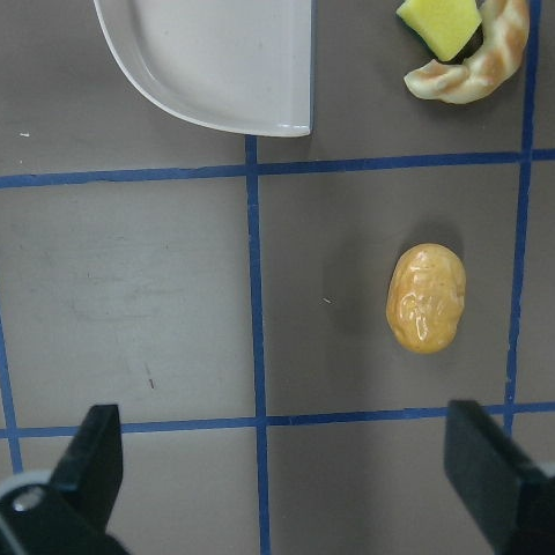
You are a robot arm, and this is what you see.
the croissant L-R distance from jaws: 15.7 cm to the right
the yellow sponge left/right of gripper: right
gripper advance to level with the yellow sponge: 30.8 cm
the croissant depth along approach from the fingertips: 31.2 cm
